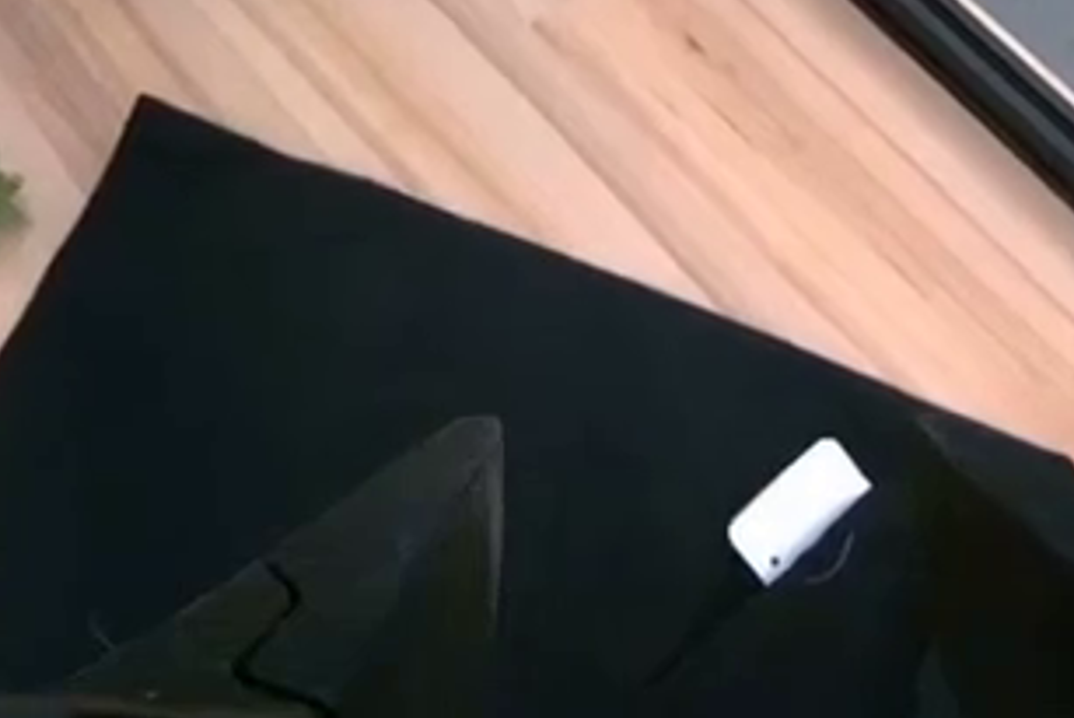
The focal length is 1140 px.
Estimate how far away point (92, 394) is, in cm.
36.0
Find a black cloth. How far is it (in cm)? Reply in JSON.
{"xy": [278, 316], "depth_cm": 37.6}
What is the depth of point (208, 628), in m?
0.065
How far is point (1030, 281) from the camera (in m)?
0.415
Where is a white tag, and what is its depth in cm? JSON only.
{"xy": [799, 506], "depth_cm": 36.6}
